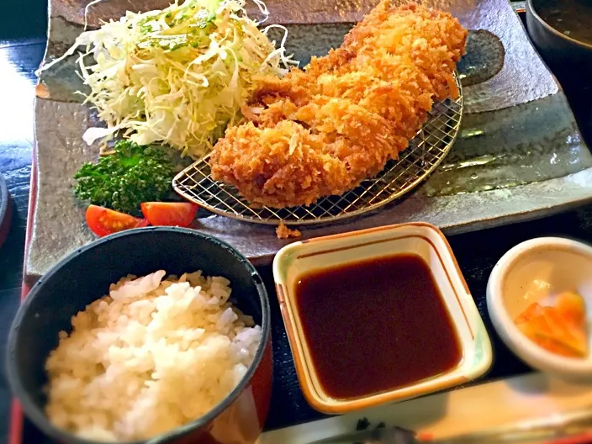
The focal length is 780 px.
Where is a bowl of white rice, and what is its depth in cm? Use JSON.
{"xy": [145, 358], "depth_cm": 33.0}
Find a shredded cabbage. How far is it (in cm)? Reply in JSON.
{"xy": [177, 70], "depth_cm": 50.6}
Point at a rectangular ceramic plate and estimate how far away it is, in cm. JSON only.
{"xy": [459, 195], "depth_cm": 47.5}
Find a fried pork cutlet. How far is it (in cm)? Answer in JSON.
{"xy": [341, 109], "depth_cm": 47.8}
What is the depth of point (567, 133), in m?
0.49
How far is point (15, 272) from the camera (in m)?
0.41
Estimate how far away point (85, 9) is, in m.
0.55
